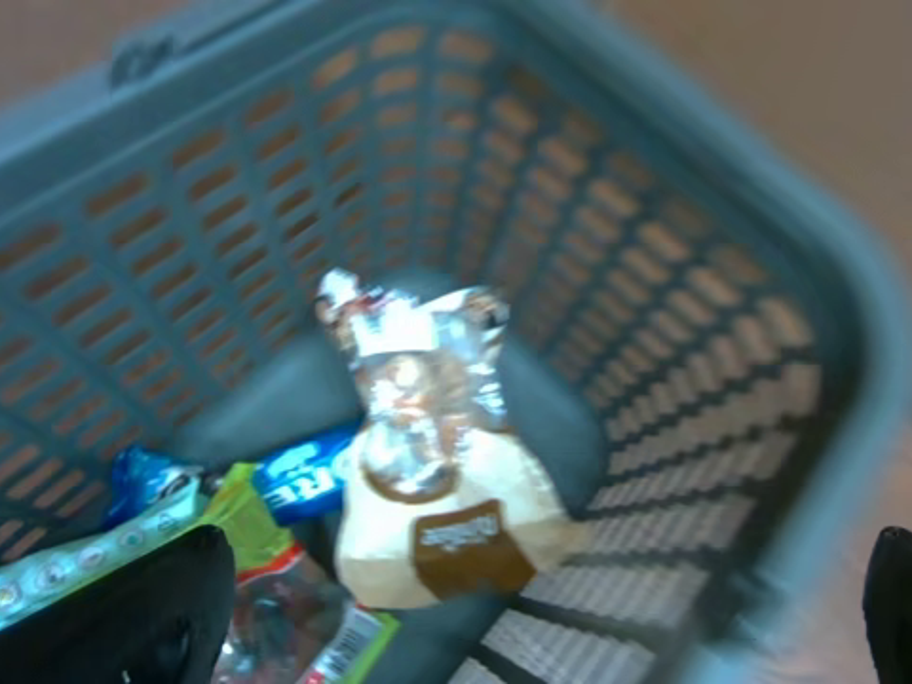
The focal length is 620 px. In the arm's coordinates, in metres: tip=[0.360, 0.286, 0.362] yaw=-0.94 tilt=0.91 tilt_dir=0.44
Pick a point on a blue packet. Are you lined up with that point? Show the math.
Blue packet: pixel (299, 474)
Going straight down, the gripper lands at: (410, 607)
Offset right in the image ≈ -0.076 m
Offset up in the image ≈ 0.074 m
Image right, in the arm's axes = (cos(yaw), sin(yaw)) = (cos(-0.94), sin(-0.94)) = (0.590, -0.808)
Image up, in the arm's axes = (-sin(yaw), cos(yaw)) = (0.808, 0.590)
Move = offset right · image right + offset up · image up = -0.076 · (0.590, -0.808) + 0.074 · (0.808, 0.590) = (0.015, 0.105) m
Target = tip + move = (0.360, 0.286) + (0.015, 0.105) = (0.375, 0.391) m
Length of the move = √(0.015² + 0.105²) = 0.106 m
Lined up (within 0.02 m)? 0.106 ≥ 0.02, so no
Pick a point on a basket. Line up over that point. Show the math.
Basket: pixel (437, 145)
Going straight down, the gripper lands at: (410, 607)
Offset right in the image ≈ -0.015 m (as if seen from straight overhead; perspective puts the point's pixel right of the landing spot)
Offset up in the image ≈ 0.247 m
Image right, in the arm's axes = (cos(yaw), sin(yaw)) = (cos(-0.94), sin(-0.94)) = (0.590, -0.808)
Image up, in the arm's axes = (-sin(yaw), cos(yaw)) = (0.808, 0.590)
Move = offset right · image right + offset up · image up = -0.015 · (0.590, -0.808) + 0.247 · (0.808, 0.590) = (0.191, 0.158) m
Target = tip + move = (0.360, 0.286) + (0.191, 0.158) = (0.551, 0.444) m
Length of the move = √(0.191² + 0.158²) = 0.248 m
Lined up to begin with (within 0.02 m)? 0.248 ≥ 0.02, so no
